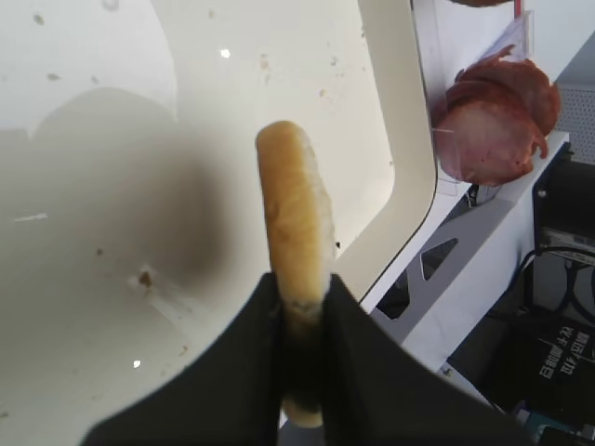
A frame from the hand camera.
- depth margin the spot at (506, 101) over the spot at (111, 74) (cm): 11
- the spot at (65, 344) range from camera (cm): 16
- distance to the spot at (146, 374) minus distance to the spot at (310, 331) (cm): 9
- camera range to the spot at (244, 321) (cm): 9
